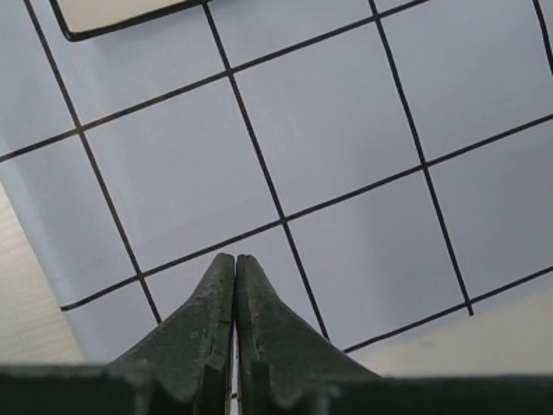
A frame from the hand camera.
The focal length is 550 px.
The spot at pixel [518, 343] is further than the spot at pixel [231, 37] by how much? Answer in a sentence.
How much farther the spot at pixel [518, 343] is than the spot at pixel [231, 37] from the camera: 0.048 m.
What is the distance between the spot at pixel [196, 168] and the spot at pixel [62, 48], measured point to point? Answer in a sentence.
The spot at pixel [196, 168] and the spot at pixel [62, 48] are 0.090 m apart.
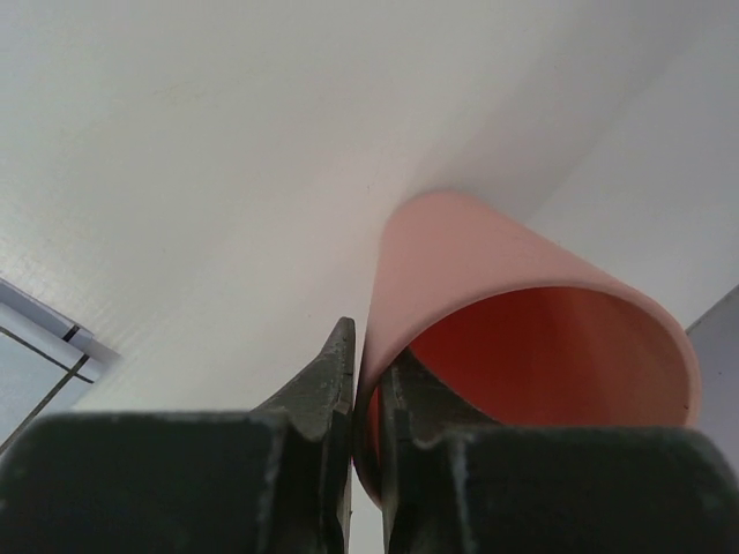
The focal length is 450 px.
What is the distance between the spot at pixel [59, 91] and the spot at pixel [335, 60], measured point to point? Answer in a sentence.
The spot at pixel [59, 91] and the spot at pixel [335, 60] are 0.110 m apart.
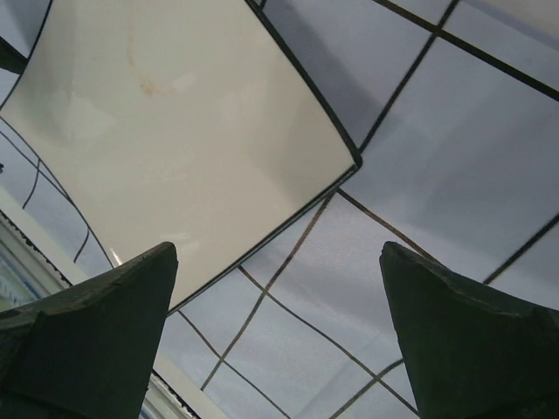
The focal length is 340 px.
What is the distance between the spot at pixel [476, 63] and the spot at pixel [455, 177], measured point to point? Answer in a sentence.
The spot at pixel [476, 63] and the spot at pixel [455, 177] are 0.047 m apart.
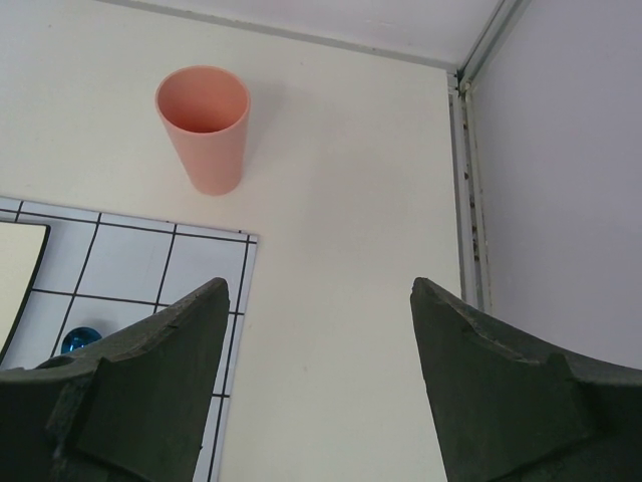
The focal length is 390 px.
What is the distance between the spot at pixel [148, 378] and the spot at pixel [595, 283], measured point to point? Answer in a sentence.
The spot at pixel [148, 378] and the spot at pixel [595, 283] are 0.416 m apart.
